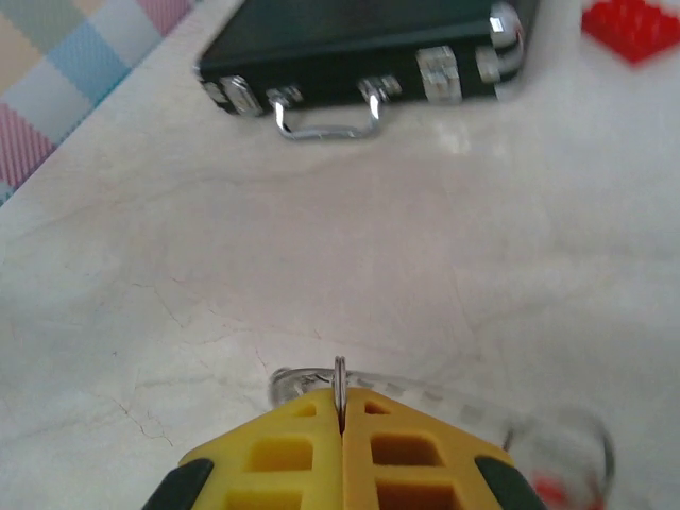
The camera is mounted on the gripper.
Figure out the depth difference between pixel (54,156) and the closer pixel (277,113)
In centimetres, please. A rough figure will do. Answer: approx. 20cm
Work out how far the black hard case at (361,44) is from pixel (313,102). In centimetres, please. A rough figure will do. Answer: approx. 8cm
The black hard case at (361,44) vs pixel (644,222), which is nearer the lens? Answer: pixel (644,222)
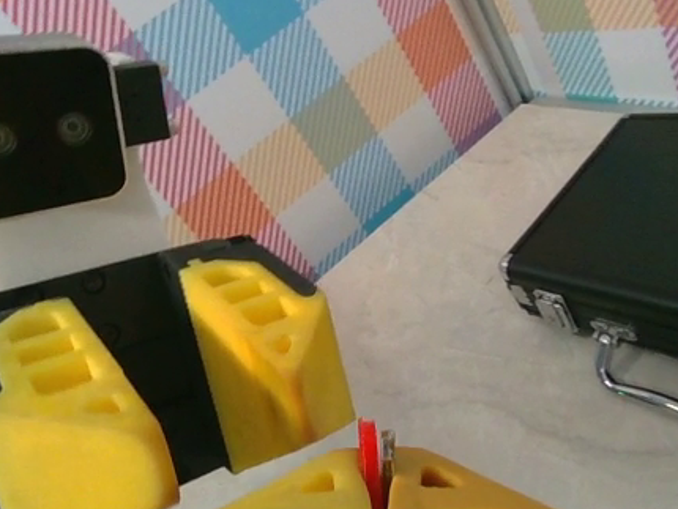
Figure out the depth difference between pixel (199,89) and the closer metal handle at (677,386)
In centimetres, please. A rough figure will do. Answer: approx. 31cm
Work out how far pixel (380,366) is from the metal handle at (677,386). In centimetres, please. A rough figure will do. Answer: approx. 26cm
Pixel (618,87) vs pixel (380,366), which is nearer the lens? Answer: pixel (380,366)
